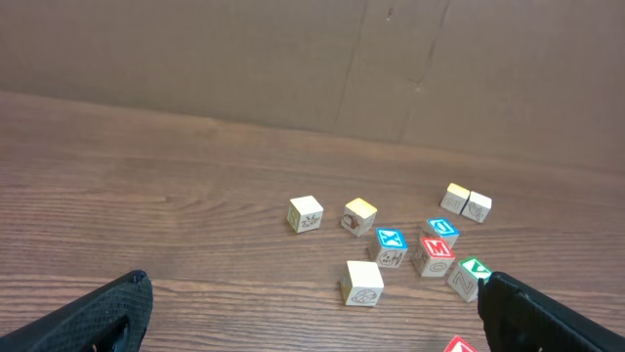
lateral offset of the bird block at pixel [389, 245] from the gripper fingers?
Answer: Close to 81 millimetres to the right.
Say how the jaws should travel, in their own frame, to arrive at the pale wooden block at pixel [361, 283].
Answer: It's 44 millimetres to the right, 140 millimetres down and 145 millimetres forward in the gripper's frame.
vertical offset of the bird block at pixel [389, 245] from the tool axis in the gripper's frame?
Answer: The up/down offset of the bird block at pixel [389, 245] from the tool axis, in the gripper's own frame, is 142 millimetres down.
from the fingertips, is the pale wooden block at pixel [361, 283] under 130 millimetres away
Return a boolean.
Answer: false
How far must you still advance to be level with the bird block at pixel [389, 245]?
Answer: Around 200 millimetres to go.
